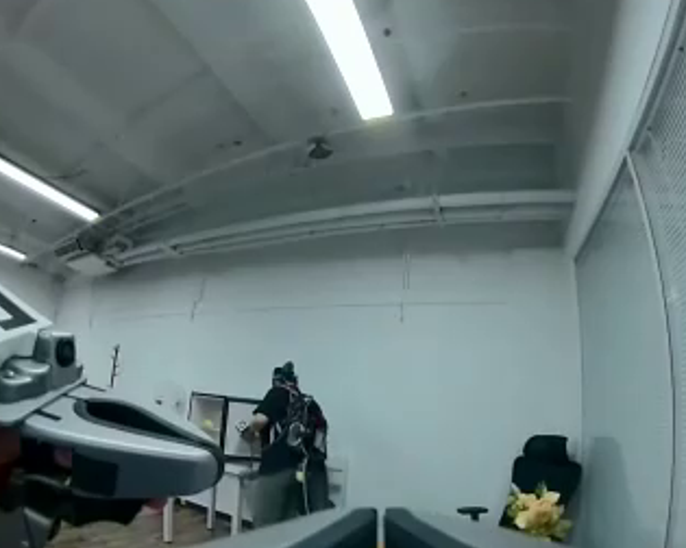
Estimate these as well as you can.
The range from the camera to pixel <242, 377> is 304.7cm.
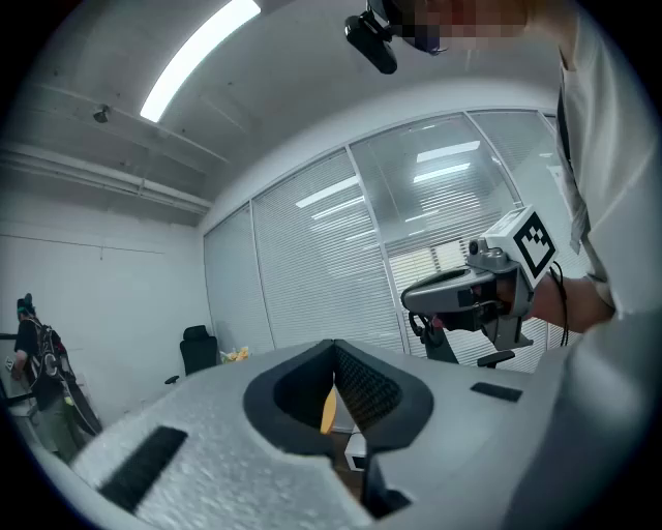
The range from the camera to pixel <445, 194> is 85.8cm.
